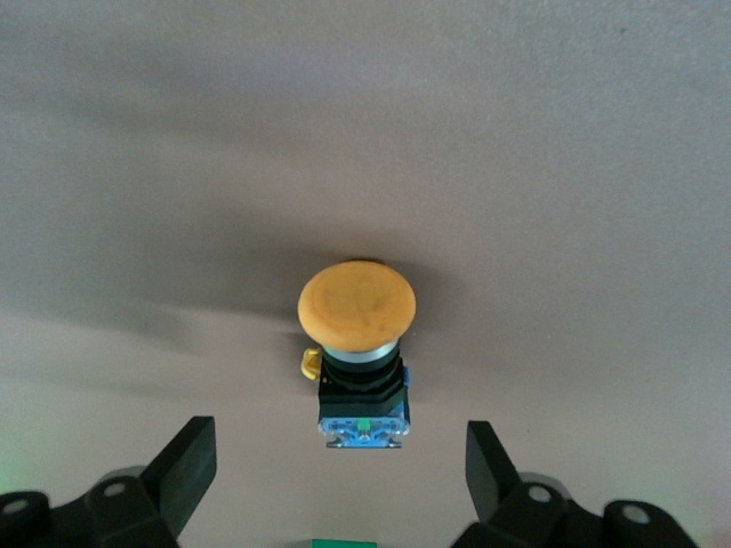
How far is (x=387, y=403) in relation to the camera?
166 millimetres

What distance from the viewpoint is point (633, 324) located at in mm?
175

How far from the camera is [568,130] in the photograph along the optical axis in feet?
0.416

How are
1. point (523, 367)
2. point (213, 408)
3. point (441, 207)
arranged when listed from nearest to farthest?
point (441, 207) → point (523, 367) → point (213, 408)

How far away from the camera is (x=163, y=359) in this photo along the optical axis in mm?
193

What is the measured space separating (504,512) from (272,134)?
115 millimetres

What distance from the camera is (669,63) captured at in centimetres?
11.5

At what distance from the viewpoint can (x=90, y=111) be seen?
0.126 meters

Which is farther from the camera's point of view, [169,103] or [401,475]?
[401,475]

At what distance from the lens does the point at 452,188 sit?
139 mm

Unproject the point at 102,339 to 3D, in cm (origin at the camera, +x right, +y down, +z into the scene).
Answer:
(-11.3, 2.6, 18.6)

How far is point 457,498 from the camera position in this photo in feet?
0.892

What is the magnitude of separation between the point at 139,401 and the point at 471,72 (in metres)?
0.203

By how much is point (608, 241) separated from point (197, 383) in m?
0.180

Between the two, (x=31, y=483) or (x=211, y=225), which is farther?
(x=31, y=483)

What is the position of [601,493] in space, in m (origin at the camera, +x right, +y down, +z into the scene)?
(0.141, 0.130, 0.266)

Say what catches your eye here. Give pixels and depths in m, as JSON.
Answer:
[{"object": "button", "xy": [356, 330], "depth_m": 0.135}]

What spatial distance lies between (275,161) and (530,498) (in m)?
0.114
